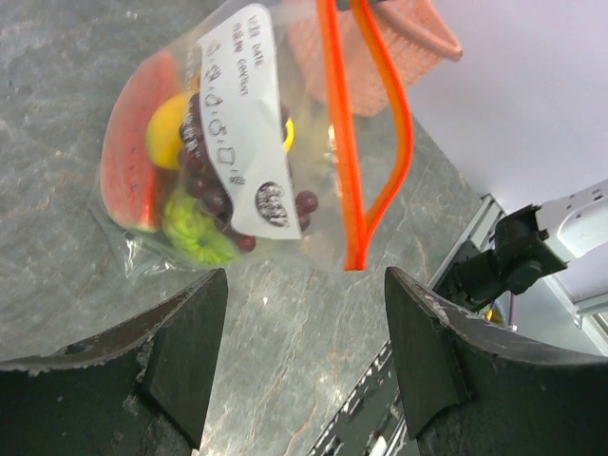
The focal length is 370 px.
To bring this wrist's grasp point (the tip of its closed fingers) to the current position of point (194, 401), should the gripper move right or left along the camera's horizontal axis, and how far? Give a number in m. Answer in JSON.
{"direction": "left", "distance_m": 0.030}

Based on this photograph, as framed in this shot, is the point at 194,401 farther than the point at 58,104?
No

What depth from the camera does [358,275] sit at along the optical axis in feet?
1.462

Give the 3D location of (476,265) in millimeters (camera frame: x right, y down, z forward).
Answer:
(233, 53, 517)

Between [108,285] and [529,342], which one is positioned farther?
[108,285]

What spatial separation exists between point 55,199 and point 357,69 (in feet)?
1.303

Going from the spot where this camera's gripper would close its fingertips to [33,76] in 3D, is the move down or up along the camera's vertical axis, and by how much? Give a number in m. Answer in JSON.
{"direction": "up", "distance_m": 0.155}

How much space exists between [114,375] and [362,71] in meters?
0.524

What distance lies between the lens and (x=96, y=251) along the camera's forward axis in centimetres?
29.1

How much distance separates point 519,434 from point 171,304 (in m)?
0.087

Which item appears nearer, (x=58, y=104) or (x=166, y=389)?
(x=166, y=389)

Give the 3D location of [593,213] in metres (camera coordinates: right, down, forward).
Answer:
(0.311, -0.015, 0.402)

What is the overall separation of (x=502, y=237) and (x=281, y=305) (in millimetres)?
310

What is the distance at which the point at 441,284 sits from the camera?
521 mm

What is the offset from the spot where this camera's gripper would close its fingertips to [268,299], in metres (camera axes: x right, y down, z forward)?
(-0.038, 0.051, 0.210)

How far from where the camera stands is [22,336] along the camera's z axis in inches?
9.49

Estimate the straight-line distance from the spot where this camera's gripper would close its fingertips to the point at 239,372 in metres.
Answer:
0.200

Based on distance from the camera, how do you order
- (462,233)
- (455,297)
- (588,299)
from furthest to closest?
(588,299) → (462,233) → (455,297)

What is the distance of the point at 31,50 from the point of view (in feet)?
1.120

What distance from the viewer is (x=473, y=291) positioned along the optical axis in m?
0.520

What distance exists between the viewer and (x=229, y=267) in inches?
13.86

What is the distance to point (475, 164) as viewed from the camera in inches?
29.89

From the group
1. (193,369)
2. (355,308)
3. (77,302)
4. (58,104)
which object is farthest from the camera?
(355,308)

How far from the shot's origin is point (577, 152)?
656mm

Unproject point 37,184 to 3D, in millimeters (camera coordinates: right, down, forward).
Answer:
(-215, -34, 289)

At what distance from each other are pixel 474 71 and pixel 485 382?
2.505 ft

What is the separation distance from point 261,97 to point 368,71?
0.379m
